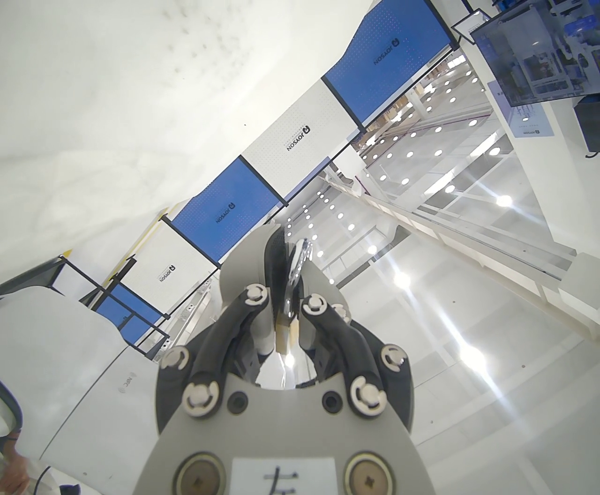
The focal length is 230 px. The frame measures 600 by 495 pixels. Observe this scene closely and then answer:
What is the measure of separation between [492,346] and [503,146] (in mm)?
5141

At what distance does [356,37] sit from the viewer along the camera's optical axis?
2498 millimetres

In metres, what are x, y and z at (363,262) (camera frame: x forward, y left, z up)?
(7.612, -2.421, -0.475)

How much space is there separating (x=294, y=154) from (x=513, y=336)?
718.9 cm

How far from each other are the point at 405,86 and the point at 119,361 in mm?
3633

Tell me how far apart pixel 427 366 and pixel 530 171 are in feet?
18.629

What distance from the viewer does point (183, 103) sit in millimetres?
208

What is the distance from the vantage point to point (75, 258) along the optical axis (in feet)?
7.154

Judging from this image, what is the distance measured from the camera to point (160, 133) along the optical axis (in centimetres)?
22.3

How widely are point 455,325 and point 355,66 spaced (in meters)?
7.008

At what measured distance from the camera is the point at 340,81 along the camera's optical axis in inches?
105.96

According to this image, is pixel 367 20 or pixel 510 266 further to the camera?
pixel 510 266

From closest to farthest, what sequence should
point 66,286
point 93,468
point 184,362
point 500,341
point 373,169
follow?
point 184,362 → point 93,468 → point 66,286 → point 500,341 → point 373,169

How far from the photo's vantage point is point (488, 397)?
5221mm

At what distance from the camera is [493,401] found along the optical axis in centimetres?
507.1

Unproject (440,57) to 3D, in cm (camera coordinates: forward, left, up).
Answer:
(254.5, -181.8, 233.4)

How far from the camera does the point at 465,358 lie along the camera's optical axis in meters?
6.026

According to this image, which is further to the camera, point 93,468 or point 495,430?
point 495,430

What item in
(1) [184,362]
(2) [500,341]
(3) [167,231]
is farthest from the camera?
(2) [500,341]

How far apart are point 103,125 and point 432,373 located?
324.63 inches

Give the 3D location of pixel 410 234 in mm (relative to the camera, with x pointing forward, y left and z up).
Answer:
(7331, -3927, 449)

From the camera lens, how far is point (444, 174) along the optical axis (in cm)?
612.1

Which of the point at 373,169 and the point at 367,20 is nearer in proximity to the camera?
the point at 367,20
